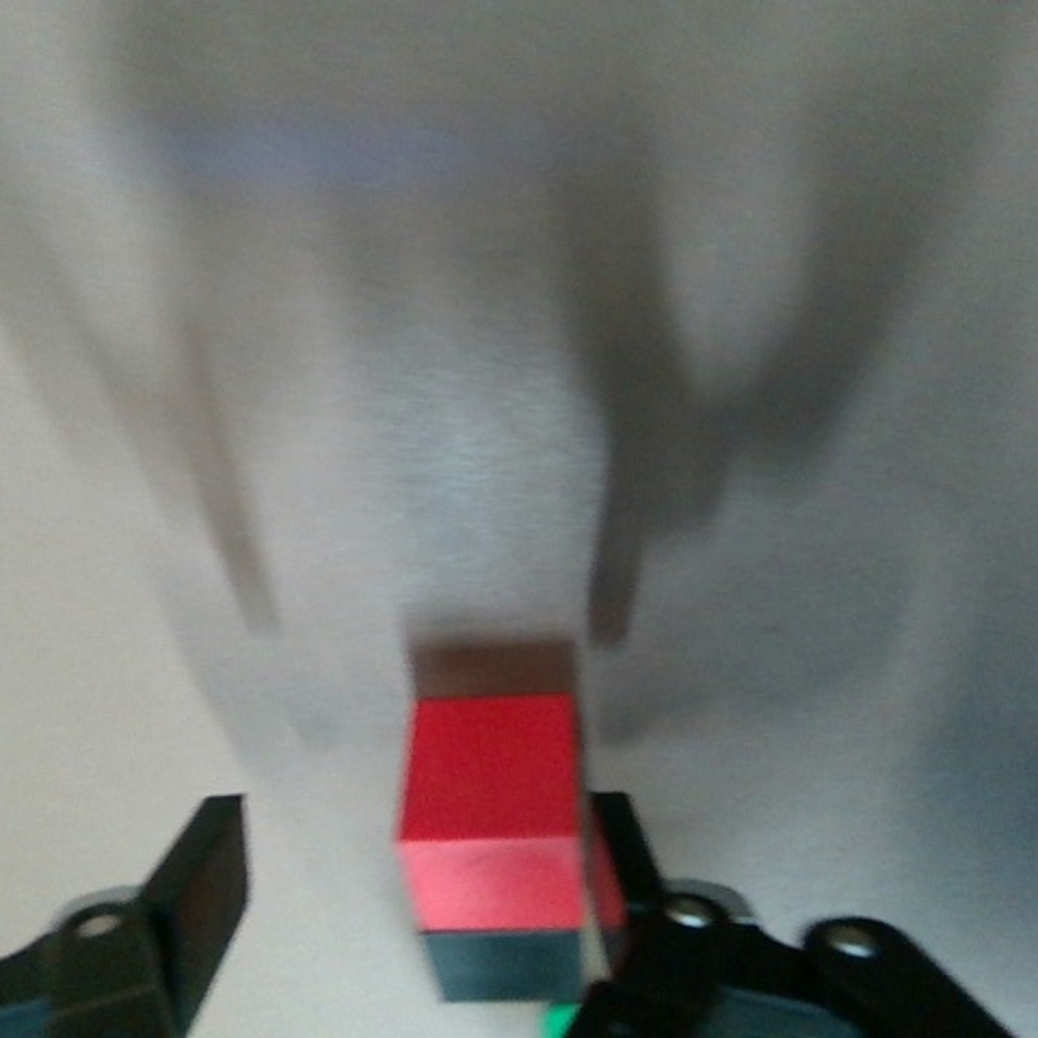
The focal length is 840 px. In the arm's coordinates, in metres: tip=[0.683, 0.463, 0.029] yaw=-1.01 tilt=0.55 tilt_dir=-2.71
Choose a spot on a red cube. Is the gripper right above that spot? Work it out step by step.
Red cube: pixel (489, 805)
Where the gripper would land: (417, 826)
Gap right in the picture ~ 0.014 m
Gap up in the picture ~ 0.005 m
Picture right, in the arm's axes = (cos(yaw), sin(yaw)) = (cos(-1.01), sin(-1.01)) = (0.532, -0.847)
Picture up, in the arm's axes = (-sin(yaw), cos(yaw)) = (0.847, 0.532)
Move = gap right * picture right + gap up * picture up = 0.014 * (0.532, -0.847) + 0.005 * (0.847, 0.532) = (0.012, -0.009) m
Target = tip + move = (0.683, 0.463) + (0.012, -0.009) = (0.695, 0.454) m
Distance to move = sqrt(0.012**2 + (-0.009)**2) = 0.015 m
Lined up (within 0.02 m)? 0.015 < 0.02, so yes
